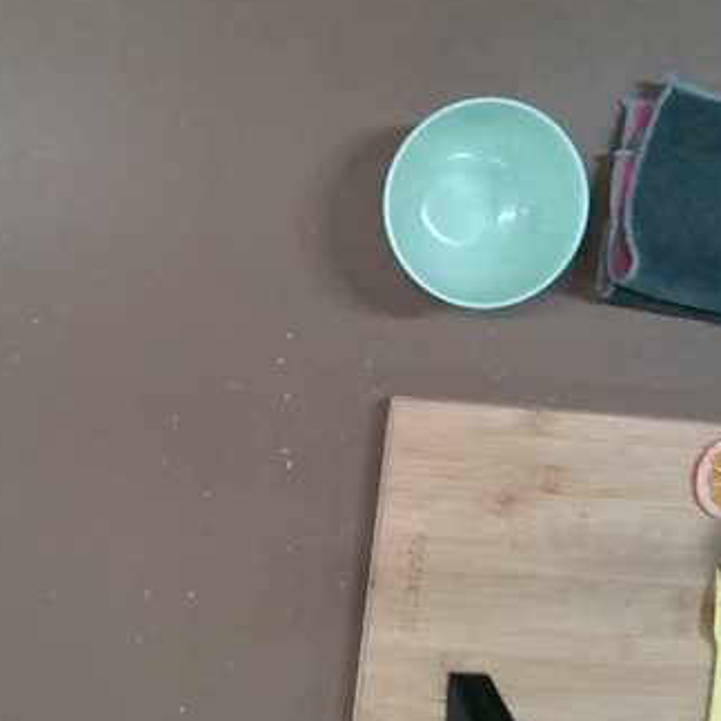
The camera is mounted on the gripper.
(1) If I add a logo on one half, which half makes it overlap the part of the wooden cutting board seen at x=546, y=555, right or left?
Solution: Right.
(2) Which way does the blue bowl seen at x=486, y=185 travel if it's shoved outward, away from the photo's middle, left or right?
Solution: Right.
